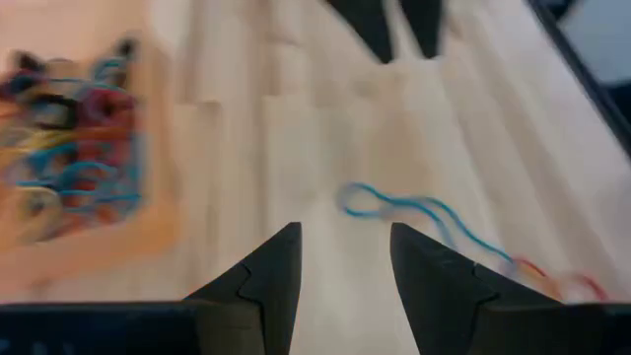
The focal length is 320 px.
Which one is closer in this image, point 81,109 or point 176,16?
point 81,109

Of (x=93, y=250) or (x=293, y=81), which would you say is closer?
(x=93, y=250)

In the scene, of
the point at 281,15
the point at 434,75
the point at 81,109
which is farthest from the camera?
the point at 281,15

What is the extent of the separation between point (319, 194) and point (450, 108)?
0.155m

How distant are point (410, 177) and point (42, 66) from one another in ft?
1.256

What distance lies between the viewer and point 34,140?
10.42 inches

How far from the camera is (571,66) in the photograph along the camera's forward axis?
33.1cm

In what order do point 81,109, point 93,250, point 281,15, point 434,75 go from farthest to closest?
1. point 281,15
2. point 434,75
3. point 81,109
4. point 93,250

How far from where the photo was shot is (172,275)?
234 millimetres

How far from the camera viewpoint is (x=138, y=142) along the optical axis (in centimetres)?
28.5

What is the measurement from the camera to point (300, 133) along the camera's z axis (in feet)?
0.962

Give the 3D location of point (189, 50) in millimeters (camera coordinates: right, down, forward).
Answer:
(-140, -141, 345)

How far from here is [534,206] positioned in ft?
0.849

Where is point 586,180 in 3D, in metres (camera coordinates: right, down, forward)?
(0.228, 0.000, 0.269)

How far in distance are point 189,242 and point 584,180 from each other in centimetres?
33.0

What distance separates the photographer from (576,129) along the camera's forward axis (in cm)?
29.4

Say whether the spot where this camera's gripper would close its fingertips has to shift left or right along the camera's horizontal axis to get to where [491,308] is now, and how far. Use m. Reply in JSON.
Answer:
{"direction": "right", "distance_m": 0.020}

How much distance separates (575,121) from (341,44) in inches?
9.50

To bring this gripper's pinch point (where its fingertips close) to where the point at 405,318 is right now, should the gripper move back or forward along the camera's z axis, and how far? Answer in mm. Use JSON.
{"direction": "forward", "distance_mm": 111}

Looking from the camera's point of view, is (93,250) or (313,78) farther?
(313,78)

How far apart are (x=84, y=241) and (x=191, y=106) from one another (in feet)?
0.481

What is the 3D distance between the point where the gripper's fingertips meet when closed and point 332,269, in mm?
135

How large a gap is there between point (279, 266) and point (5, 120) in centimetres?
36.8

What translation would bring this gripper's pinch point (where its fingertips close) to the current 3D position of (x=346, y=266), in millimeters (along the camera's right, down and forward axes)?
(11, 45, 127)

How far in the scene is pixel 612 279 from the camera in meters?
0.231

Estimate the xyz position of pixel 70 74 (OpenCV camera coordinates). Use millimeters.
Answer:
(-257, -110, 327)

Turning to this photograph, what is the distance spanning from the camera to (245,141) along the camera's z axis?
0.951 ft
